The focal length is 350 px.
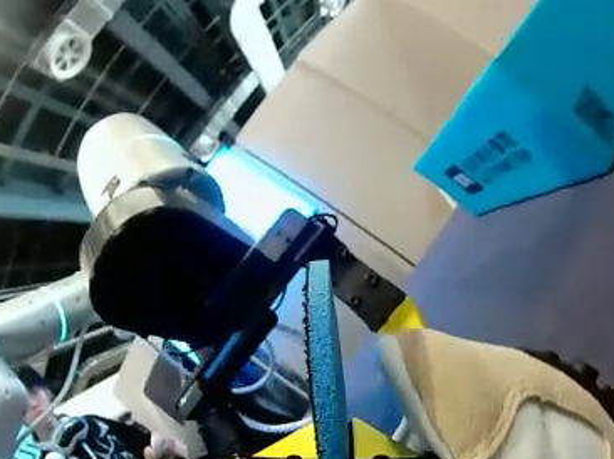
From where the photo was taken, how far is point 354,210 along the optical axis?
1.966 metres

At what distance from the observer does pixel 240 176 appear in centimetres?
187.7

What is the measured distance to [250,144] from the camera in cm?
205.7

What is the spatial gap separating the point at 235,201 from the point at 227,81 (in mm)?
4744

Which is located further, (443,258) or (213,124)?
(213,124)

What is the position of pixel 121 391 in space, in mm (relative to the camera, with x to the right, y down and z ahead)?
(-1577, 1251, 2413)

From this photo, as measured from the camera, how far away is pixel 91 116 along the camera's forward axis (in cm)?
430.5

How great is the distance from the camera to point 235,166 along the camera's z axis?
1.882 metres

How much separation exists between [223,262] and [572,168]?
315mm

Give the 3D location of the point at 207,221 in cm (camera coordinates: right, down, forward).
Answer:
(-4.8, -0.5, 16.6)

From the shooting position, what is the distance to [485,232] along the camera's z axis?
470 millimetres

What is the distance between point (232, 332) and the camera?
0.608ft

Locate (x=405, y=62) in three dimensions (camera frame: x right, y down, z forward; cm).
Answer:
(56.3, -104.4, 193.8)

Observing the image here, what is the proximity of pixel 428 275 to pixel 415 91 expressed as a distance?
5.391 feet

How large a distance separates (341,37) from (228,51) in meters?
3.999

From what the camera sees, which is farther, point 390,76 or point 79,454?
point 390,76

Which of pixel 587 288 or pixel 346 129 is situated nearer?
pixel 587 288

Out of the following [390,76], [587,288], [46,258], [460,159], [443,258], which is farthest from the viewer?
[46,258]

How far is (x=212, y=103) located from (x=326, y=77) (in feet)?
14.398

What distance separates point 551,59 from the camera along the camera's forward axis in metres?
0.233

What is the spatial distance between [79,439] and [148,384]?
154.9 centimetres

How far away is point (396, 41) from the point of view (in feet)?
6.391

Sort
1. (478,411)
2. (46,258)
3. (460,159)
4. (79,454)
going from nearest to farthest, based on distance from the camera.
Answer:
(478,411), (460,159), (79,454), (46,258)
